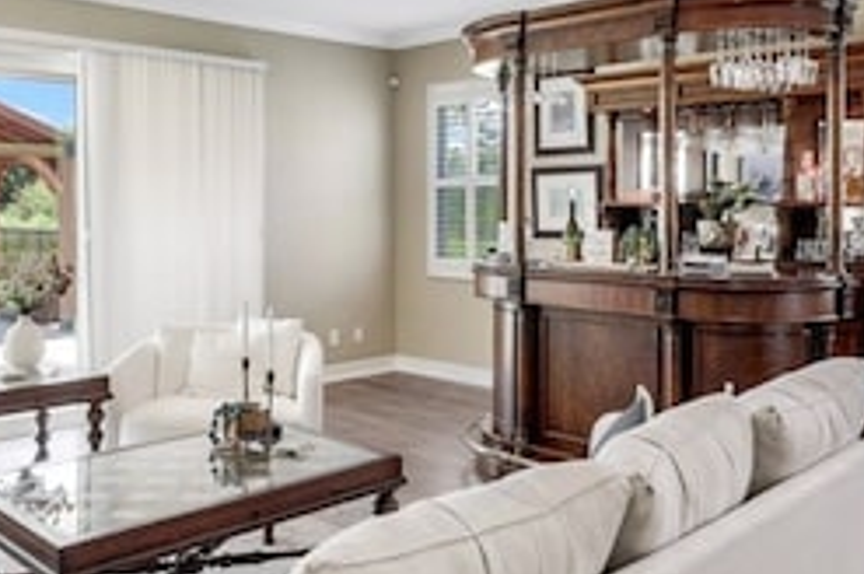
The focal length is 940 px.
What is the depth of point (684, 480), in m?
1.794
